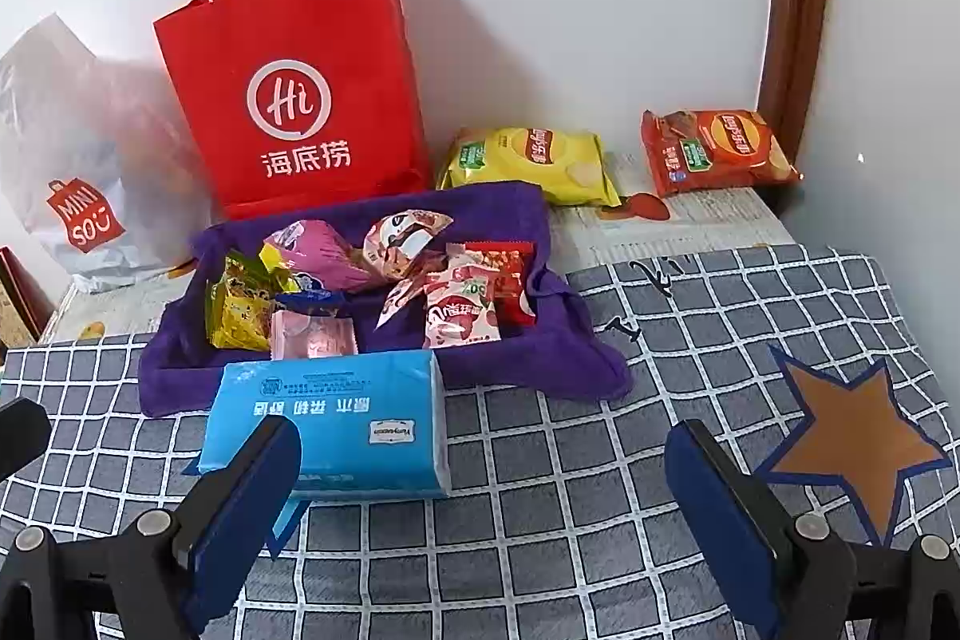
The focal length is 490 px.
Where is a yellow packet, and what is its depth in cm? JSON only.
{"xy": [559, 161], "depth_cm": 51.1}
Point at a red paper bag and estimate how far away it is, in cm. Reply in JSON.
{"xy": [294, 78], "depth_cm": 39.8}
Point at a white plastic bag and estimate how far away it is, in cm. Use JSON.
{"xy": [94, 147], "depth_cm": 35.5}
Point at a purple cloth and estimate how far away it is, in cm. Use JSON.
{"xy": [555, 356], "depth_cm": 33.6}
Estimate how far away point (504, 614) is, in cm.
23.6
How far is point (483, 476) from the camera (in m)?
0.307
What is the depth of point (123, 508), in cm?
28.2
